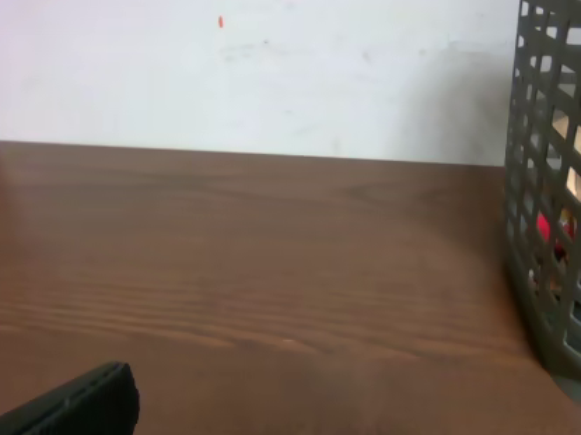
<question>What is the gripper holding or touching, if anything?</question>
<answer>Nothing that can be seen.</answer>
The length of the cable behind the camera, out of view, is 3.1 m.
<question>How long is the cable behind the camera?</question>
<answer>The cable behind the camera is 3.1 m long.</answer>
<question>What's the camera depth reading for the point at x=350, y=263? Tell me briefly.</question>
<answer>The point at x=350, y=263 sits 41.3 cm from the camera.</answer>
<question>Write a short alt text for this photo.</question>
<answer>A mostly bare brown wooden surface against a white wall, with part of a dark mesh container at the right.</answer>
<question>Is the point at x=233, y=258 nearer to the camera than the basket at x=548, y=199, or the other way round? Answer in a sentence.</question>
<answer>Of the basket at x=548, y=199 and the point at x=233, y=258, the one in front from the camera's view is the basket at x=548, y=199.</answer>
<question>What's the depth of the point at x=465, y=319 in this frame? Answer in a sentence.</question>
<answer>Along the camera's viewing axis, the point at x=465, y=319 is 34.0 cm out.</answer>
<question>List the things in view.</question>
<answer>Brown wooden surface, white wall, dark mesh basket with items inside, black gripper tip</answer>
